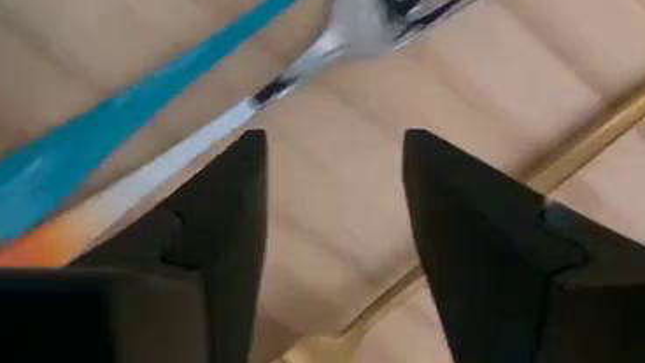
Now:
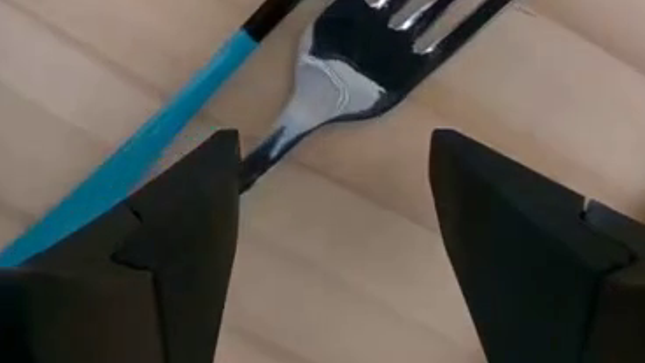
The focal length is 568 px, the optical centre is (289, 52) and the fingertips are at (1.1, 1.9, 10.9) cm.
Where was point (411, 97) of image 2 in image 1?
[402, 48]
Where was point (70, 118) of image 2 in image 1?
[153, 16]
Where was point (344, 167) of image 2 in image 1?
[348, 90]
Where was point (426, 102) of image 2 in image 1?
[412, 53]
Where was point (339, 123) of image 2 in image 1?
[350, 60]
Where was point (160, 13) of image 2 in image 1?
out of view
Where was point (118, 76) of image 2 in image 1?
out of view
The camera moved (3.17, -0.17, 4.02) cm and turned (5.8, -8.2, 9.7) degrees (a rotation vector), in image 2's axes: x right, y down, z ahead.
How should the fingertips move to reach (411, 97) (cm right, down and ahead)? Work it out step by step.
Match in image 1: (402, 48)
Lens distortion: small
Corrected for the turn = (402, 48) rotated by (-5.8, 8.2, -9.7) degrees = (492, 80)
Shift in x = 492 - 411 = 81 px
Pixels from centre = 492 - 289 = 203 px
Depth = (focal length · move right - pixels from centre · move ahead) / shift = (568 · 3.17 - 203 · 4.02) / 81 = (1800.56 - 816.06) / 81 = 984.5 / 81 = 12.2 cm
Right of the camera = (x - centre x) · depth / focal length = (411 - 289) · 12.2 / 568 = 2.6 cm
Down from the camera = (y - centre y) · depth / focal length = (97 - 52) · 12.2 / 568 = 1.0 cm
From the fingertips = (right, down, depth) - fingertips = (2.6, 1.0, 12.2) - (1.1, 1.9, 10.9) = (1.5, -0.9, 1.3) cm
Between the fingers? maybe
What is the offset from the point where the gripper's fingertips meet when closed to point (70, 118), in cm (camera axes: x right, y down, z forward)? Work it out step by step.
Match in image 1: (153, 16)
Lens distortion: small
Corrected for the turn = (153, 16) rotated by (-5.8, 8.2, -9.7) degrees = (237, 90)
Shift in x = 237 - 70 = 167 px
Pixels from centre = 237 - 289 = -52 px
Depth = (focal length · move right - pixels from centre · move ahead) / shift = (568 · 3.17 - (-52) · 4.02) / 167 = (1800.56 - (-209.04)) / 167 = 2009.6 / 167 = 12.0 cm
Right of the camera = (x - centre x) · depth / focal length = (70 - 289) · 12.0 / 568 = -4.6 cm
Down from the camera = (y - centre y) · depth / focal length = (118 - 52) · 12.0 / 568 = 1.4 cm
From the fingertips = (right, down, depth) - fingertips = (-4.6, 1.4, 12.0) - (1.1, 1.9, 10.9) = (-5.7, -0.5, 1.1) cm
Between the fingers? no
